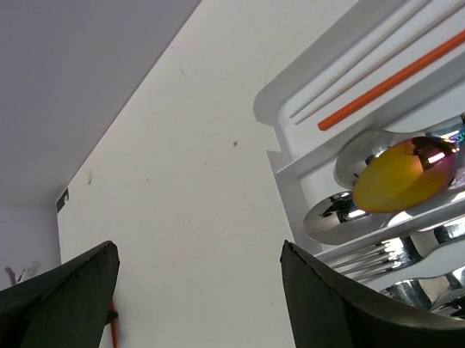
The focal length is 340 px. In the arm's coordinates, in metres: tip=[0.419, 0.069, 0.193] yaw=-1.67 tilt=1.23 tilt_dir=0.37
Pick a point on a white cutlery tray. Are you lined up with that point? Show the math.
White cutlery tray: at (451, 86)
Going straight down, the gripper lands at: (379, 250)
Gap right in the picture ~ 0.053 m
Gap up in the picture ~ 0.110 m
Picture right, in the arm's axes = (cos(yaw), sin(yaw)) = (cos(-1.67), sin(-1.67)) = (-0.099, -0.995)
Picture up, in the arm's axes = (-sin(yaw), cos(yaw)) = (0.995, -0.099)
Move = gap right * picture right + gap up * picture up = 0.053 * (-0.099, -0.995) + 0.110 * (0.995, -0.099) = (0.104, -0.064) m
Goal = tip + move = (0.419, 0.069) + (0.104, -0.064) = (0.523, 0.005) m
Length of the move = sqrt(0.104**2 + (-0.064)**2) = 0.122 m
Lined up (within 0.02 m)? 0.122 >= 0.02, so no
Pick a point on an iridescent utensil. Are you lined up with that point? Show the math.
Iridescent utensil: at (415, 169)
Going straight down, the gripper lands at: (379, 250)
Gap right in the picture ~ 0.039 m
Gap up in the picture ~ 0.050 m
Picture right, in the arm's axes = (cos(yaw), sin(yaw)) = (cos(-1.67), sin(-1.67)) = (-0.099, -0.995)
Picture up, in the arm's axes = (-sin(yaw), cos(yaw)) = (0.995, -0.099)
Move = gap right * picture right + gap up * picture up = 0.039 * (-0.099, -0.995) + 0.050 * (0.995, -0.099) = (0.046, -0.044) m
Goal = tip + move = (0.419, 0.069) + (0.046, -0.044) = (0.465, 0.025) m
Length of the move = sqrt(0.046**2 + (-0.044)**2) = 0.064 m
Lined up (within 0.02 m)? 0.064 >= 0.02, so no
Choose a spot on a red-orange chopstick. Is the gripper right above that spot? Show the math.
Red-orange chopstick: at (438, 53)
Going straight down, the gripper lands at: (379, 250)
Gap right in the picture ~ 0.048 m
Gap up in the picture ~ 0.134 m
Picture right, in the arm's axes = (cos(yaw), sin(yaw)) = (cos(-1.67), sin(-1.67)) = (-0.099, -0.995)
Picture up, in the arm's axes = (-sin(yaw), cos(yaw)) = (0.995, -0.099)
Move = gap right * picture right + gap up * picture up = 0.048 * (-0.099, -0.995) + 0.134 * (0.995, -0.099) = (0.129, -0.061) m
Goal = tip + move = (0.419, 0.069) + (0.129, -0.061) = (0.548, 0.008) m
Length of the move = sqrt(0.129**2 + (-0.061)**2) = 0.143 m
Lined up (within 0.02 m)? 0.143 >= 0.02, so no
